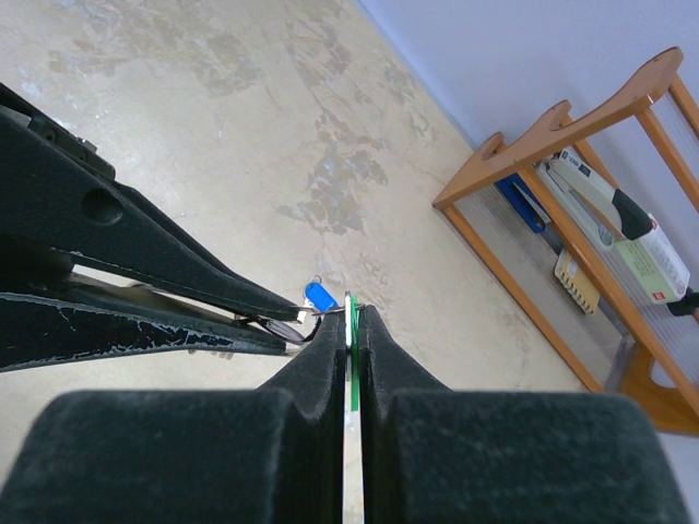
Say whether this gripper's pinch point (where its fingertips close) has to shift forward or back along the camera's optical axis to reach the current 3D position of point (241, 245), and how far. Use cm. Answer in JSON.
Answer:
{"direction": "forward", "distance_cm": 32.8}

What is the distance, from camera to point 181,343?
0.401ft

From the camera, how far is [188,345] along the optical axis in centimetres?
12.3

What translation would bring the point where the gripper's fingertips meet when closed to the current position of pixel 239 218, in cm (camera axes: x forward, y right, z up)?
(33.3, -13.1, 7.1)

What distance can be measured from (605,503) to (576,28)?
65.4 centimetres

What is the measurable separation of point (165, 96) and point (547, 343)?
2.078ft

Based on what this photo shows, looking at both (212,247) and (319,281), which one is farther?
(319,281)

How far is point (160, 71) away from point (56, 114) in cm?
11.8

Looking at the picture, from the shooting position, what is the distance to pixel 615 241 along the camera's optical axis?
535 millimetres

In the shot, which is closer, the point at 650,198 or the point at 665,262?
the point at 665,262

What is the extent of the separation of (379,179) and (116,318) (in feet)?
1.674

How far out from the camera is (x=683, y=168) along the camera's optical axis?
0.389 m

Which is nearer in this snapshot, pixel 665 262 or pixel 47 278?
pixel 47 278

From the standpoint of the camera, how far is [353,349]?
104 millimetres

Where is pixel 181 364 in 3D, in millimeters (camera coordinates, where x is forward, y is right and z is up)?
(420, -172, -95)

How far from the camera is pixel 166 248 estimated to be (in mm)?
113

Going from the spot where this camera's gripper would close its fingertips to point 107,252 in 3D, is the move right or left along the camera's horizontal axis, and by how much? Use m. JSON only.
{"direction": "left", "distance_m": 0.058}

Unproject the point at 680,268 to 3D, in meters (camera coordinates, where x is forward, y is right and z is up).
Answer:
(0.558, 0.427, 0.000)

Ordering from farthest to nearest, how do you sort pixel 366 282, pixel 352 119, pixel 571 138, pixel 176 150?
pixel 352 119 → pixel 366 282 → pixel 176 150 → pixel 571 138

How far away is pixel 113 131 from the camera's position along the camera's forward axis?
1.442ft

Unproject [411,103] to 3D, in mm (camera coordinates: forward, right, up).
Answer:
(655, 83, 252)

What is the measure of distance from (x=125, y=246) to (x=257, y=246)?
38.6cm

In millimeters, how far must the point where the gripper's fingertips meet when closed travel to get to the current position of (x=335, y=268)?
378

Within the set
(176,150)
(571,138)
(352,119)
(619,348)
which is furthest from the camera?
(619,348)

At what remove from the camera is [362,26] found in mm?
645

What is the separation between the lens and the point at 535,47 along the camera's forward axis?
1.897 ft

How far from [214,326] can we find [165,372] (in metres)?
0.326
